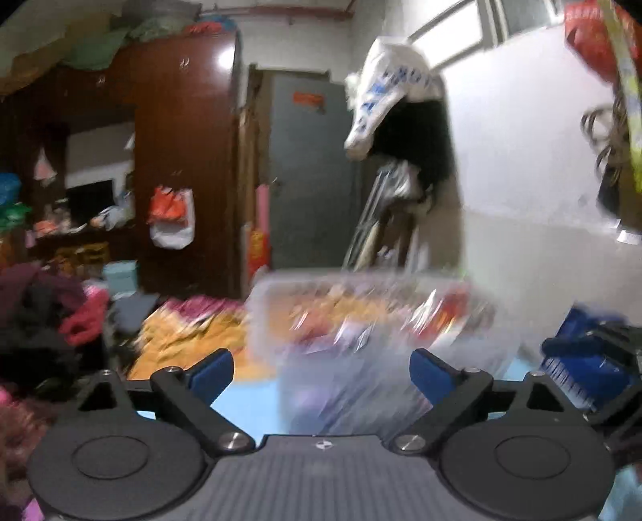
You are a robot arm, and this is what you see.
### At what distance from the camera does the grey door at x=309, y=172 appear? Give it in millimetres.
about 2494mm

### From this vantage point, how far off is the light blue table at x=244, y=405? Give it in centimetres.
about 30.6cm

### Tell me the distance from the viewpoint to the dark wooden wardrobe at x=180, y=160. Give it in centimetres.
about 194.1cm

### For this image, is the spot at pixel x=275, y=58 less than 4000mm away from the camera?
yes

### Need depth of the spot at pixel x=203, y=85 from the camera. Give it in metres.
about 1.787m

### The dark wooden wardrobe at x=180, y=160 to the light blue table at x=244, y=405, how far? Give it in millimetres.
about 2182mm

